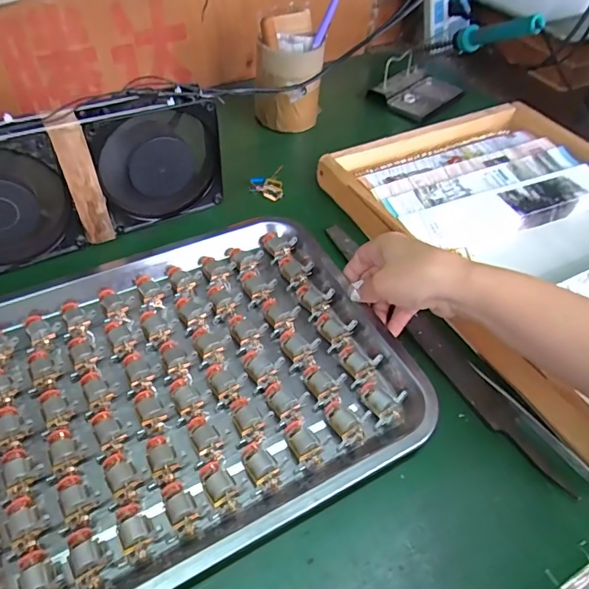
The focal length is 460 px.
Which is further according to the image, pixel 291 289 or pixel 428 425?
pixel 291 289

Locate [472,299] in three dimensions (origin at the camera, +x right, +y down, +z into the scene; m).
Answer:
(0.118, 0.003, 0.304)

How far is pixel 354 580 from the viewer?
278 mm

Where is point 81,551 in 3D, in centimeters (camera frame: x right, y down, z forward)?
(-12.5, 15.1, 27.0)

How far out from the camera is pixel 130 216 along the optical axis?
18.42 inches

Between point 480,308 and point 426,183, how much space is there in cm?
23.8

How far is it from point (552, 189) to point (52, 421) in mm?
542

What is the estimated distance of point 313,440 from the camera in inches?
12.44

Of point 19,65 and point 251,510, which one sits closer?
point 251,510

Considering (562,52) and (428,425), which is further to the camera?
(562,52)

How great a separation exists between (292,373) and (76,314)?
0.184 meters

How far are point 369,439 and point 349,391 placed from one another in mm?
38

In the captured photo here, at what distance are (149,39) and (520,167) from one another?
1.626 ft

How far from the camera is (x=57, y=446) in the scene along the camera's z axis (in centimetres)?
30.9

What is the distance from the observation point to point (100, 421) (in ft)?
1.068

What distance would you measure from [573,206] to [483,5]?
1.555ft

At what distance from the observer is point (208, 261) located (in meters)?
0.431

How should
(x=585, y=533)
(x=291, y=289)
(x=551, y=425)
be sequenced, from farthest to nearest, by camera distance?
(x=291, y=289), (x=551, y=425), (x=585, y=533)

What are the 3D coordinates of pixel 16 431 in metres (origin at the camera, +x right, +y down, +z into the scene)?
(-0.191, 0.094, 0.315)

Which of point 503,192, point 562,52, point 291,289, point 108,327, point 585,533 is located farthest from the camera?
point 562,52

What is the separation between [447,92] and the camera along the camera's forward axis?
2.287 feet

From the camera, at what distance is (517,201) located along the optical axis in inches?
19.41

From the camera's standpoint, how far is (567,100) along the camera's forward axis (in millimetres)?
750
